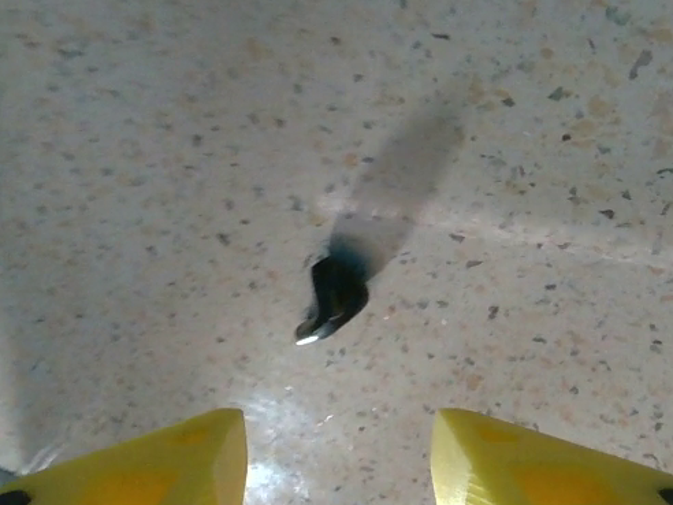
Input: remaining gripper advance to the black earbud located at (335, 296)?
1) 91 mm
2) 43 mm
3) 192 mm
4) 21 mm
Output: 2
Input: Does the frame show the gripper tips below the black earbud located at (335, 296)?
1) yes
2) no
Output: 1
